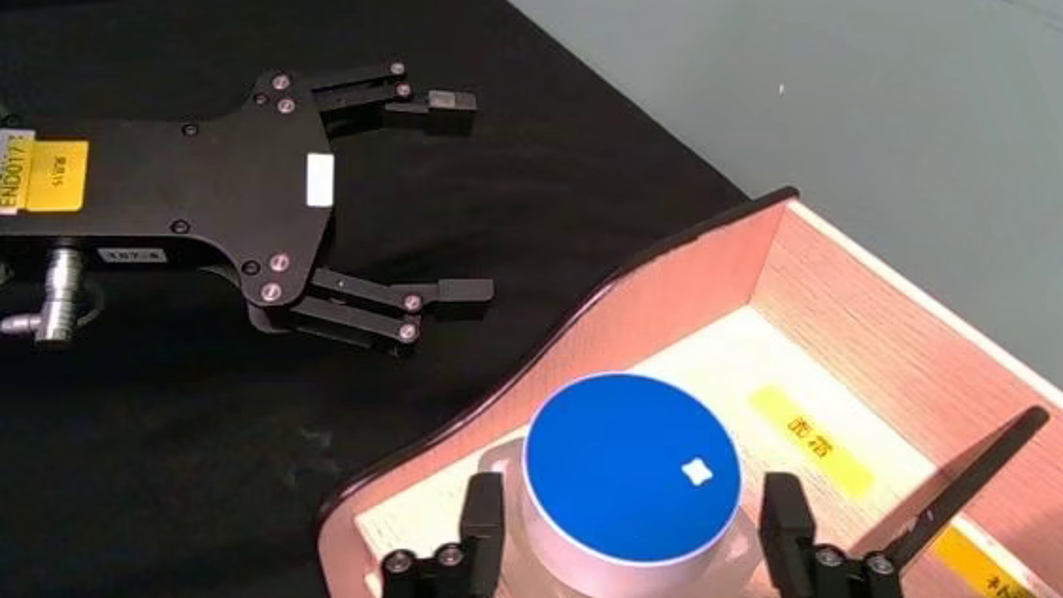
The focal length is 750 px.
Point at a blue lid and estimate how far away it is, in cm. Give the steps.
Position in the image: (627, 465)
Edges: (539, 414), (728, 522)
Span in pixels = sqrt((728 - 539)**2 + (522 - 414)**2) = 218 px
Real span ~ 4.5 cm
Distance = focal length * real span / span in pixels = 750 * 4.5 / 218 = 15.5 cm
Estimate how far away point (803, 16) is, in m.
0.441
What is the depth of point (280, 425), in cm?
33.1
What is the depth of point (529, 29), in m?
0.661
